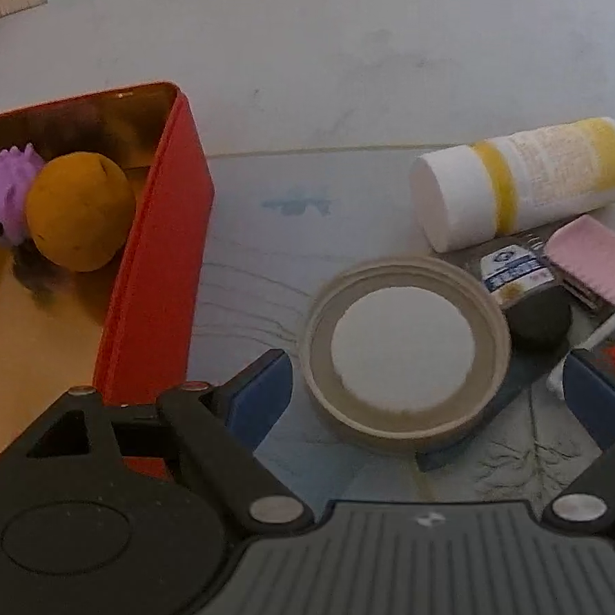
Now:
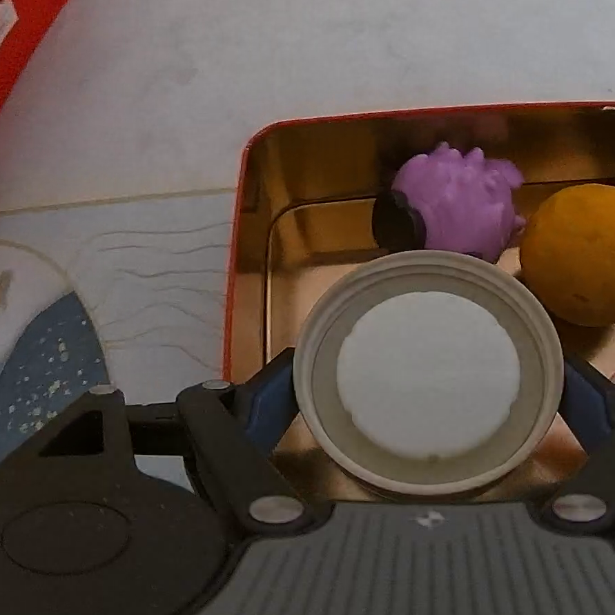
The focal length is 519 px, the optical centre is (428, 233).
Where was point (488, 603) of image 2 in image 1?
on the gripper
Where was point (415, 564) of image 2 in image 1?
on the gripper
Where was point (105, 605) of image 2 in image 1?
on the gripper
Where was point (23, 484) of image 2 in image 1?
on the gripper
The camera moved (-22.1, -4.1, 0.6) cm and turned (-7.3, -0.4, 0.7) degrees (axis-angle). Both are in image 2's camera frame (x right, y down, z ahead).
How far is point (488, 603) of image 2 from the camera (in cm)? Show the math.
Same point in image 1: it moves with the camera, so can't triangulate
Depth ≈ 4.4 cm
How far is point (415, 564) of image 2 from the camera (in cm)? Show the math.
Same point in image 1: it moves with the camera, so can't triangulate
Depth ≈ 5.0 cm
